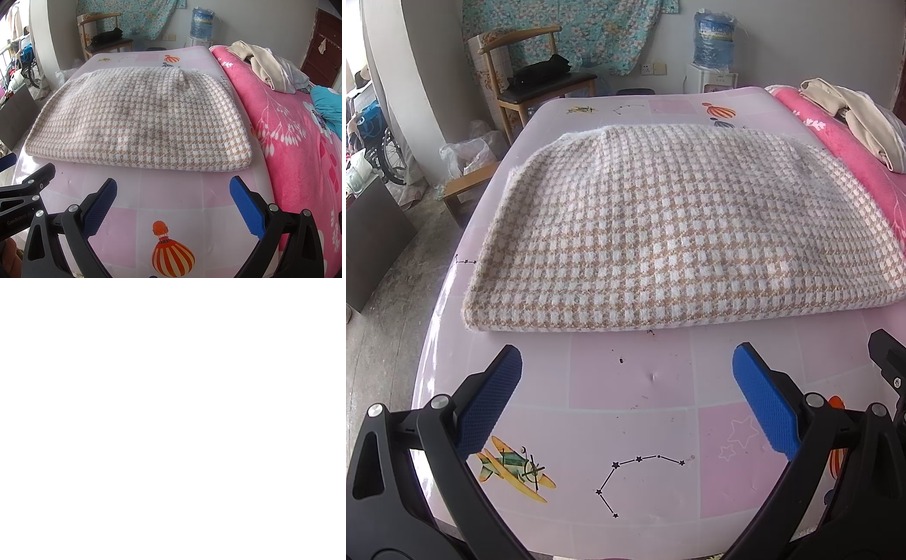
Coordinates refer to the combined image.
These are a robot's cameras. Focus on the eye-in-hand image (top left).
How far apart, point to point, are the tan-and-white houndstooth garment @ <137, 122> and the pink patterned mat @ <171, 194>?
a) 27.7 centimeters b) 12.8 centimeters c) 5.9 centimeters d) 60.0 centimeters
b) 12.8 centimeters
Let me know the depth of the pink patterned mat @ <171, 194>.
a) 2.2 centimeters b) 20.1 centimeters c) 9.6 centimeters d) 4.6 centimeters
b) 20.1 centimeters
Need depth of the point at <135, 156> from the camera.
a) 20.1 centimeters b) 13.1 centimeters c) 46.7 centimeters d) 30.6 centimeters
a) 20.1 centimeters
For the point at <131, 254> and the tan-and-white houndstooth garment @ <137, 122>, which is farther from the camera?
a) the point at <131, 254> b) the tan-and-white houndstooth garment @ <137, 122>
b) the tan-and-white houndstooth garment @ <137, 122>
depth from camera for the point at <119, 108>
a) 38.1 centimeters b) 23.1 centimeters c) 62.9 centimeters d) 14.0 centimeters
b) 23.1 centimeters
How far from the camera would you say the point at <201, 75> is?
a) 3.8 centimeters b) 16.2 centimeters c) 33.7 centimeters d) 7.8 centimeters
c) 33.7 centimeters
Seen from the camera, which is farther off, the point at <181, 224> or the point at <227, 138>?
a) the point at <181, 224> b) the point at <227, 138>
b) the point at <227, 138>
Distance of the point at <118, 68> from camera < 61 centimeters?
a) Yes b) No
a) Yes
